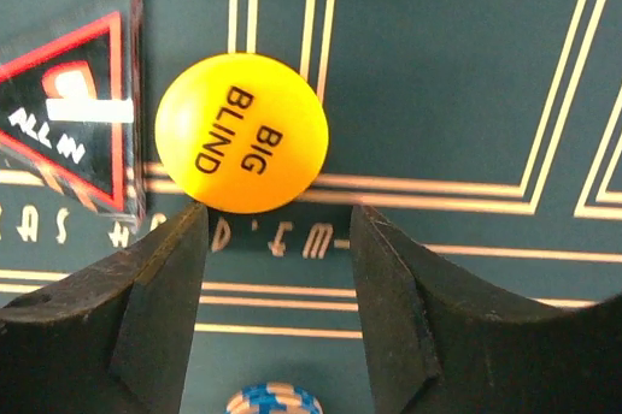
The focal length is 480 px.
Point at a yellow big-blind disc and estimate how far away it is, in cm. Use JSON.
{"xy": [240, 120], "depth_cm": 12.8}
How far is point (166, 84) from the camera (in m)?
0.132
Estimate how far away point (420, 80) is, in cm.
13.2
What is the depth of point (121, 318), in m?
0.071
